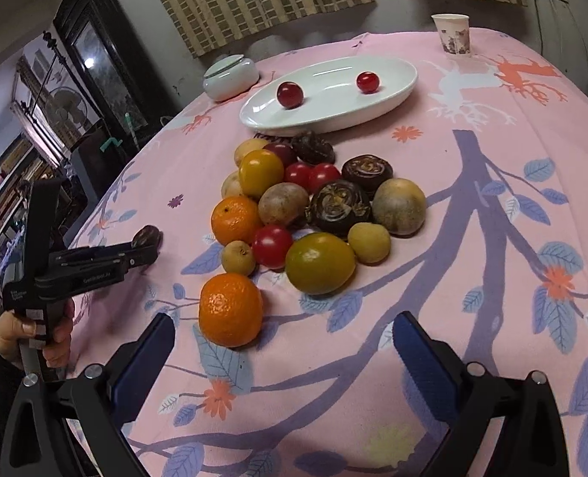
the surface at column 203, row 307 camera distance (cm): 14.6
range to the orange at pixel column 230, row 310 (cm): 14.1
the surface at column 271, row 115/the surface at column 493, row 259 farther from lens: surface at column 271, row 115
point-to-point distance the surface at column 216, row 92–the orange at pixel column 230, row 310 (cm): 55.9
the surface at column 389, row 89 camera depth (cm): 29.9
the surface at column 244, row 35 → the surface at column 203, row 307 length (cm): 129.0
